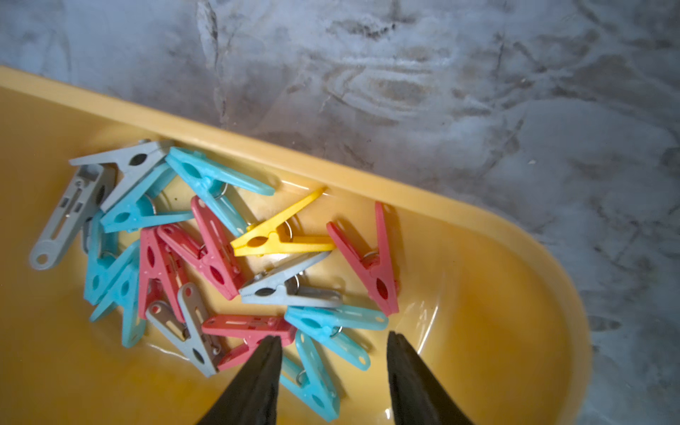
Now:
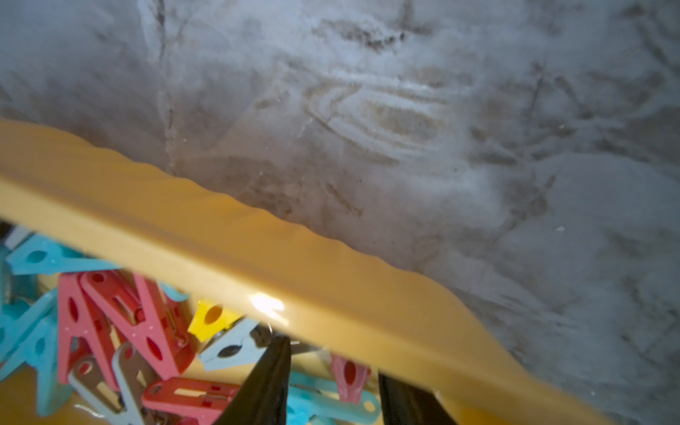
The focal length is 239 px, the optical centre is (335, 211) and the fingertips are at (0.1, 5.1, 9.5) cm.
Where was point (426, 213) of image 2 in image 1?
[423, 161]
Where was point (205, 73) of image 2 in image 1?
[248, 70]
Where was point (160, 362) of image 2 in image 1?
[222, 285]
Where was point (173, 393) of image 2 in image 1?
[225, 323]
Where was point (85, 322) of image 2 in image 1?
[159, 265]
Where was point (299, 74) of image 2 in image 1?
[318, 64]
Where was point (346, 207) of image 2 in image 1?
[360, 163]
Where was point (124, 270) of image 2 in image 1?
[187, 222]
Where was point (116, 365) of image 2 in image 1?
[181, 301]
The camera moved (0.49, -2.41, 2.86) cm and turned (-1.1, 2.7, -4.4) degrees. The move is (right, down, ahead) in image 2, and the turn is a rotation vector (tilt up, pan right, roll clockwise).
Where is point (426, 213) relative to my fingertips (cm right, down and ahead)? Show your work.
Same point in image 1: (423, 161)
Lens distortion: small, but non-square pixels can throw off triangulation
Depth by eye: about 9.7 cm
Right of the camera = (x - centre x) * depth / focal length = (426 - 335) * 9.7 / 239 = 3.7 cm
Down from the camera = (y - centre y) * depth / focal length = (213 - 211) * 9.7 / 239 = 0.1 cm
From the fingertips = (right, down, depth) - fingertips = (3.7, 0.1, 9.7) - (0.1, 5.1, 9.5) = (3.6, -5.0, 0.2) cm
Between the fingers? no
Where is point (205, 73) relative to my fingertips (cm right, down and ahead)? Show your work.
Same point in image 1: (248, 70)
Lens distortion: small
Without the rotation = (248, 70) rotated by (1.1, -2.7, 4.4) degrees = (246, 54)
Shift in x = 246 - 205 = 41 px
Pixels from centre = 246 - 335 = -89 px
Depth = (focal length * move right - pixels from centre * move ahead) / shift = (239 * 0.49 - (-89) * 2.86) / 41 = (117.11 - (-254.54)) / 41 = 371.65 / 41 = 9.1 cm
Right of the camera: about -4.9 cm
Down from the camera: about -4.9 cm
From the fingertips = (right, down, depth) - fingertips = (-4.9, -4.9, 9.1) - (0.1, 5.1, 9.5) = (-5.0, -10.0, -0.4) cm
Between the fingers? no
